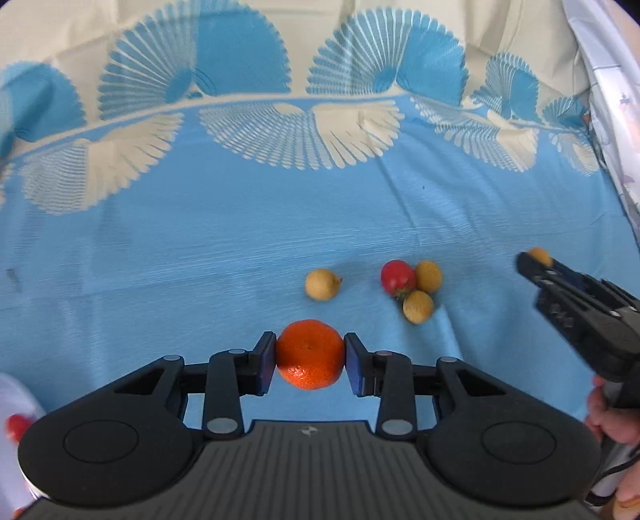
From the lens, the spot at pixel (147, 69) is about 27.5 cm away.
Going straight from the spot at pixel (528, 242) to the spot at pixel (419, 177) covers 15.5 cm.
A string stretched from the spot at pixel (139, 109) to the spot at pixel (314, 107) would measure 24.2 cm.
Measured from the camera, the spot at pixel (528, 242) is 28.4 cm away.
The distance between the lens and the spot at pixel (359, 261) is 25.3 cm.
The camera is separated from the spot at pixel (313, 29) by 30.2 cm.
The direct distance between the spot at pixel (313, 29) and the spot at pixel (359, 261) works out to 31.7 cm.
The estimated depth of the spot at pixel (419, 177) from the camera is 30.9 cm.
